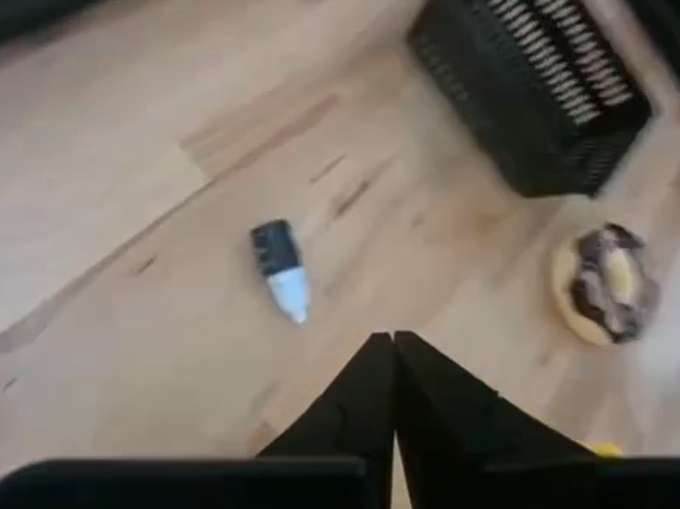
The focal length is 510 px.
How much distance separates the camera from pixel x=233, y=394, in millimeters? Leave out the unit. 224
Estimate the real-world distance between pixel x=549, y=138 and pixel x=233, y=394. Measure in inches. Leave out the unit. 8.6
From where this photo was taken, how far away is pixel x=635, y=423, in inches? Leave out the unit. 13.3
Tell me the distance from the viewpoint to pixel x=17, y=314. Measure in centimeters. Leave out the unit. 19.4
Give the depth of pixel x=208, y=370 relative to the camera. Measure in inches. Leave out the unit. 8.7
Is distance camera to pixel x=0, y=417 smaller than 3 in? No
